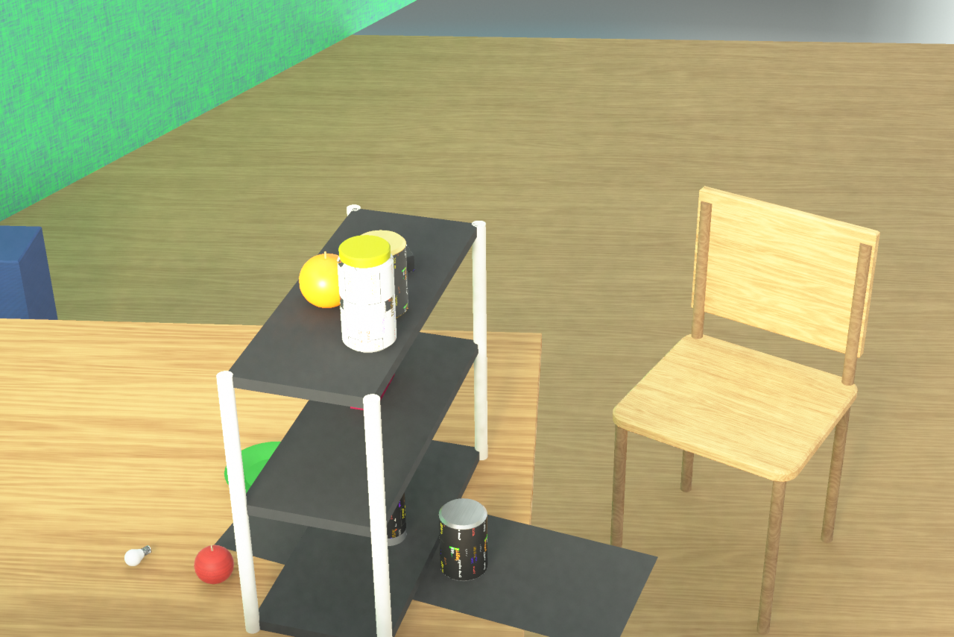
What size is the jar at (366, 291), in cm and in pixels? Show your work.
Actual span ≈ 15.9 cm
Endpoints: (364, 235), (369, 351)
Span in the image = √((369 - 364)² + (351 - 235)²) = 116 px
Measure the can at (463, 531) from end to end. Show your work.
Actual span ≈ 12.6 cm
Endpoints: (463, 498), (463, 580)
Span in the image = 580 - 498 = 82 px
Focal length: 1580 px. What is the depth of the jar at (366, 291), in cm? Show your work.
Distance from the camera = focal length × actual span / span in the image = 1580 × 15.9 / 116 = 216.6 cm
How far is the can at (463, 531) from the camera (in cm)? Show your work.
Distance from the camera = focal length × actual span / span in the image = 1580 × 12.6 / 82 = 242.8 cm
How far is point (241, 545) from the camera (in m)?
2.256
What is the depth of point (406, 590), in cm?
239.5
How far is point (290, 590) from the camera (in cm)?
239.8
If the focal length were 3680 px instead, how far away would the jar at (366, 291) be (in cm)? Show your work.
Distance from the camera = focal length × actual span / span in the image = 3680 × 15.9 / 116 = 504.4 cm
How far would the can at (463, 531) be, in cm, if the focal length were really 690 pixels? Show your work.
Distance from the camera = focal length × actual span / span in the image = 690 × 12.6 / 82 = 106.0 cm
